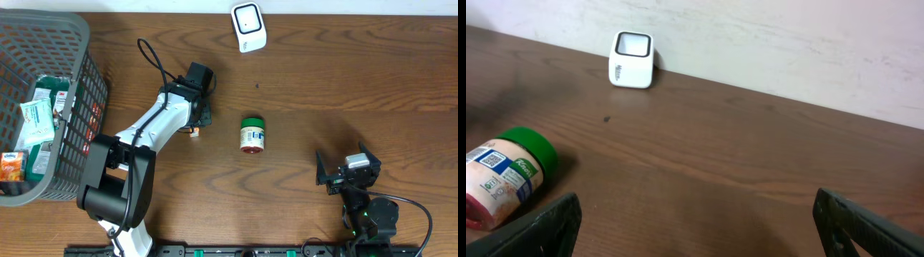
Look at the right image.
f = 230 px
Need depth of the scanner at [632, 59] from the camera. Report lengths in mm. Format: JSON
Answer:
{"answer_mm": 467}
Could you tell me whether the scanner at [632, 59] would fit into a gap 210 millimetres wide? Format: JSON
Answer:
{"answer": true}
